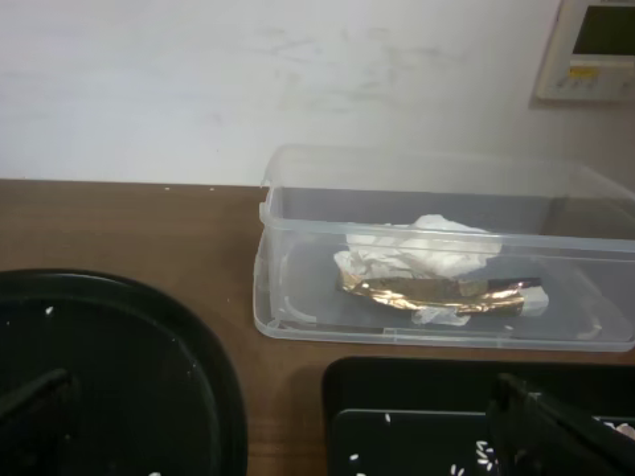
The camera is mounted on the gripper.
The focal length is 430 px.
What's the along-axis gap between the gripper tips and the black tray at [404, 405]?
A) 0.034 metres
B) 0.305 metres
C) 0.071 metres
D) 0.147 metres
D)
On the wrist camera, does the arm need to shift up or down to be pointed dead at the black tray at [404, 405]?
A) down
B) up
A)
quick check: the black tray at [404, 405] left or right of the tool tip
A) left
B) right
B)
